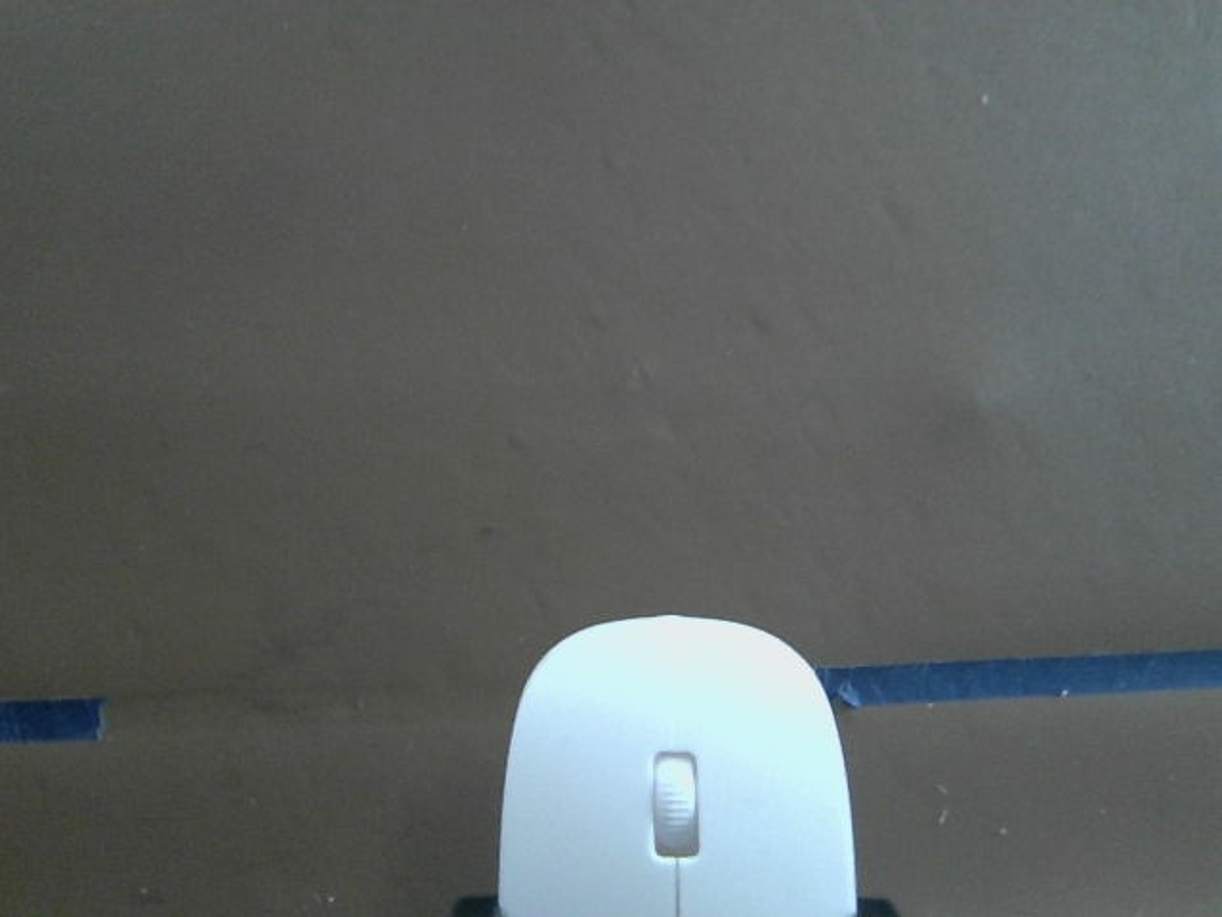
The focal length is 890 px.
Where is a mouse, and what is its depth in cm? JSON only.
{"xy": [674, 784], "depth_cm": 13.6}
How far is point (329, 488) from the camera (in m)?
0.216
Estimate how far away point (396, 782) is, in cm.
21.6
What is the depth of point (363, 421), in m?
0.217
